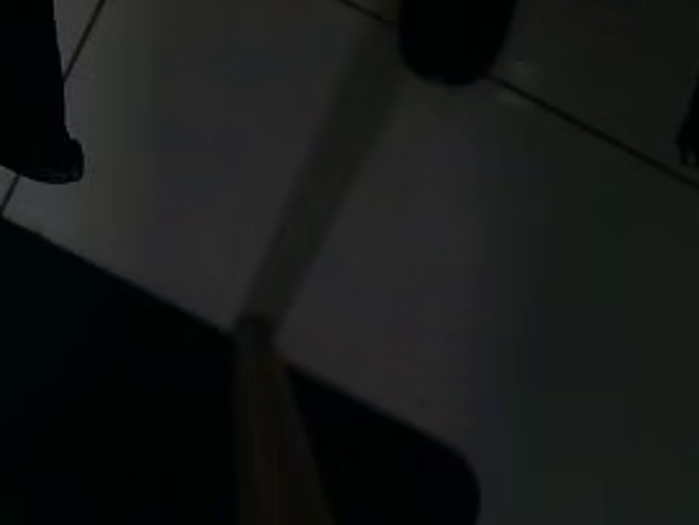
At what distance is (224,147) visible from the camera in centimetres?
67.0

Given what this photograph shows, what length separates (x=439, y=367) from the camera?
682mm

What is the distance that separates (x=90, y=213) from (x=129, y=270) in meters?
0.046

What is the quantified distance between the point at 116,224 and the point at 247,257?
91 mm

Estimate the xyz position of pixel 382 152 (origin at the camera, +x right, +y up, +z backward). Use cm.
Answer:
(2.1, 7.2, -66.7)

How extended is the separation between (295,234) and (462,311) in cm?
12.2

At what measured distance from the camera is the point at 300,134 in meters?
0.667

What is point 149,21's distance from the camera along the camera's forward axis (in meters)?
0.664

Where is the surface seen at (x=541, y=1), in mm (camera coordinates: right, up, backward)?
(121, 166, -654)

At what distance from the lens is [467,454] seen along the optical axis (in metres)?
0.689

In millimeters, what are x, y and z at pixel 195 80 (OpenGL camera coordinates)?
(-102, 120, -667)

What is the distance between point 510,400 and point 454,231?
12.0cm

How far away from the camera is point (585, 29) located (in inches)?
25.77

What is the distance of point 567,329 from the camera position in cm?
67.7

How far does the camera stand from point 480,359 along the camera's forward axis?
0.680 metres

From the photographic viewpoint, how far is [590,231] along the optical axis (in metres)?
0.668

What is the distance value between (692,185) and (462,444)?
0.742 feet

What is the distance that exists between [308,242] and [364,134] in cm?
8.0
